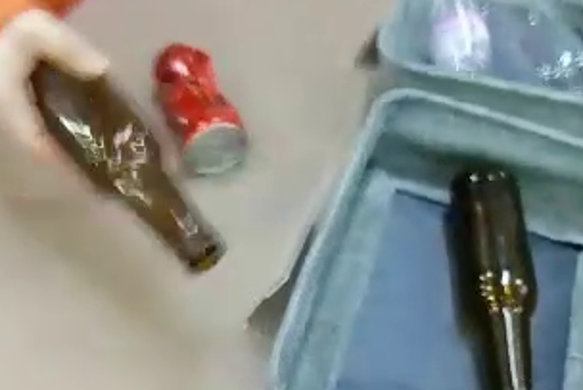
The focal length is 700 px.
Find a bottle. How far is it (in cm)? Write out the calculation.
Location: (491, 252)
Edge pixels: (464, 301), (536, 288)
Span in the image = √((536 - 464)² + (301 - 288)²) = 73 px
True span ≈ 5.2 cm
Distance from the camera = focal length × true span / span in the image = 700 × 5.2 / 73 = 49.9 cm
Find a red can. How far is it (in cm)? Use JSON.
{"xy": [209, 131], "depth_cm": 51.4}
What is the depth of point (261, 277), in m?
0.501
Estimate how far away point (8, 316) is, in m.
0.459
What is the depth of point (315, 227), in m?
0.477
